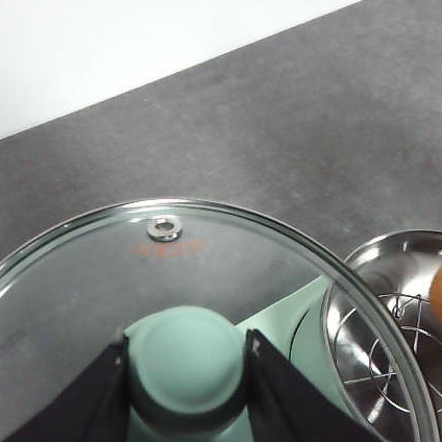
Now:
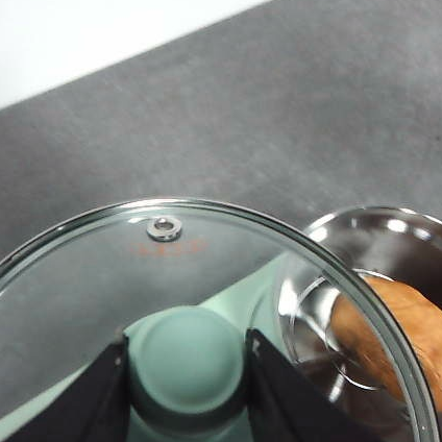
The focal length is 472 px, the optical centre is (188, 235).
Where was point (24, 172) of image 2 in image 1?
[65, 185]
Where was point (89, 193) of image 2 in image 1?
hidden
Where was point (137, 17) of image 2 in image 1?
[178, 37]
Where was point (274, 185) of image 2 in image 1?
[310, 205]
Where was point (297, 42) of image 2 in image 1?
[332, 64]
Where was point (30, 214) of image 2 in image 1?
hidden
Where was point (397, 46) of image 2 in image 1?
[431, 71]
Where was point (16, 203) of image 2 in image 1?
[57, 216]
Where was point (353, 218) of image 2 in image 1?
[402, 243]
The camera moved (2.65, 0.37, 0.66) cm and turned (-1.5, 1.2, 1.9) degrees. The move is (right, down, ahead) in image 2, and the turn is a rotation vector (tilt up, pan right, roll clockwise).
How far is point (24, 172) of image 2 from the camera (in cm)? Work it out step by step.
Same point in image 1: (65, 185)
Lens distortion: small
Corrected for the turn = (65, 185) rotated by (1.5, -1.2, -1.9) degrees = (52, 176)
Shift in x = 52 − 24 = 28 px
Pixels from centre = 52 − 188 = -136 px
Depth = (focal length × move right − pixels from centre × move ahead) / shift = (472 × 2.65 − (-136) × 0.66) / 28 = (1250.8 − (-89.76)) / 28 = 1340.56 / 28 = 47.9 cm
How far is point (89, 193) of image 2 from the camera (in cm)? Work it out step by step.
Same point in image 1: hidden, so can't triangulate
Depth ≈ 47.3 cm
